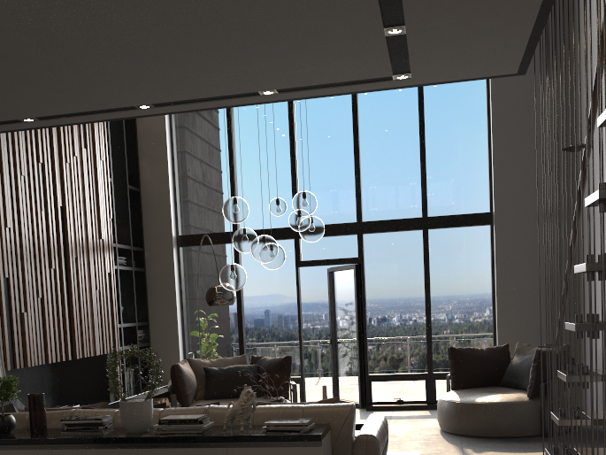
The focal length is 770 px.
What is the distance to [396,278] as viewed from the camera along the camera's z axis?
34.5ft

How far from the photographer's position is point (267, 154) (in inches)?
431

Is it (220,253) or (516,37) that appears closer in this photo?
(516,37)

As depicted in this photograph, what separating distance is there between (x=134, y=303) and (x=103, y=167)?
1.95 m

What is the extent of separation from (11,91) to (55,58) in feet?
1.95

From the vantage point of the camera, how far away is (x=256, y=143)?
36.1ft

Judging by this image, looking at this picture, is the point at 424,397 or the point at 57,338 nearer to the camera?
the point at 57,338

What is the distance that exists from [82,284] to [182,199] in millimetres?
2941

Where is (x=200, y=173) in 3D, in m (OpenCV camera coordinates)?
(-1.44, -0.74, 11.10)

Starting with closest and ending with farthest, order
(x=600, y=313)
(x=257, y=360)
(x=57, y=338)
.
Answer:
(x=57, y=338) → (x=600, y=313) → (x=257, y=360)

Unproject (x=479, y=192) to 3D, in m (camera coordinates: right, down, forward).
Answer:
(2.29, -0.43, 10.43)

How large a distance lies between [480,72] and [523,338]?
620 cm

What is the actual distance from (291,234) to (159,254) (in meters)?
1.86

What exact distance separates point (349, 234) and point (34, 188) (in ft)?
14.4

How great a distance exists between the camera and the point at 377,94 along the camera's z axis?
1077cm

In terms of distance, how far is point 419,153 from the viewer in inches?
418

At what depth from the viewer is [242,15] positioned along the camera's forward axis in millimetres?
3371

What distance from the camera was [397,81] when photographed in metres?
4.50

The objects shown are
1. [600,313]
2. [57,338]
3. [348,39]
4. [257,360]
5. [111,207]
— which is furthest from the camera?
[111,207]

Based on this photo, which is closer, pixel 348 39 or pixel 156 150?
pixel 348 39

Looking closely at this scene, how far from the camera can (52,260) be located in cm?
781

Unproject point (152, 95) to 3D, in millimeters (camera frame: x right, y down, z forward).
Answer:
(-830, -716, 4425)

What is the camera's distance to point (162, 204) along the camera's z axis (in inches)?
428
